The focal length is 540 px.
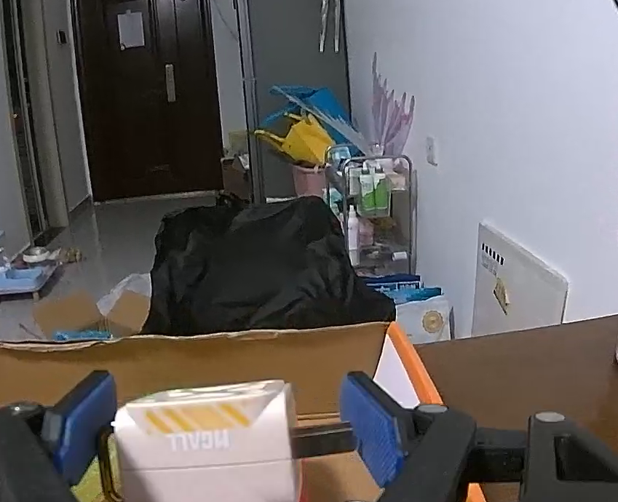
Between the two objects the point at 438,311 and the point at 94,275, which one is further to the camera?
the point at 94,275

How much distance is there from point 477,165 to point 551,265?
0.427 meters

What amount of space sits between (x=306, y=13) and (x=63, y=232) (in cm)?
228.6

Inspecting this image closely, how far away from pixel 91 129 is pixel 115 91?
15.55 inches

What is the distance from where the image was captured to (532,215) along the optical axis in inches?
43.98

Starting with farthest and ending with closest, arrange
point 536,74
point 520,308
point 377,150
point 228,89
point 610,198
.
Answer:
1. point 228,89
2. point 377,150
3. point 520,308
4. point 536,74
5. point 610,198

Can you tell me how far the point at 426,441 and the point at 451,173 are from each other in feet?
5.130

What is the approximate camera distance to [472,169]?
4.667 feet

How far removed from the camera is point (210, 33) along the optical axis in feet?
13.909

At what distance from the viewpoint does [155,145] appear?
4.442 m

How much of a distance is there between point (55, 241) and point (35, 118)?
3.064 ft

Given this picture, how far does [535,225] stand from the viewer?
3.623 feet

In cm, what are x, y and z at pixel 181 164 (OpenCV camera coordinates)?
(-108.1, -74.3, 452.4)

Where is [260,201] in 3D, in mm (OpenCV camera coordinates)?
(-264, -276, 2997)

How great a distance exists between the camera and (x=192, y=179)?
4579 millimetres

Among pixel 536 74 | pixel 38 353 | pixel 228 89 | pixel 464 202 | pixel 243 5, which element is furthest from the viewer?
pixel 228 89

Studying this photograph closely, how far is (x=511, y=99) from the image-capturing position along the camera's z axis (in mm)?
1147

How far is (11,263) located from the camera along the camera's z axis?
102.07 inches

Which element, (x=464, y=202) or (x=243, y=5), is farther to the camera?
(x=243, y=5)

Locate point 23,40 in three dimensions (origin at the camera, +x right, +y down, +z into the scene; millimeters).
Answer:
(-2006, -1544, 3303)

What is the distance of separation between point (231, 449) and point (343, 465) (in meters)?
0.232

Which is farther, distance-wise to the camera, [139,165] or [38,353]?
[139,165]

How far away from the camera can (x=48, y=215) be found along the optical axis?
357.6 cm
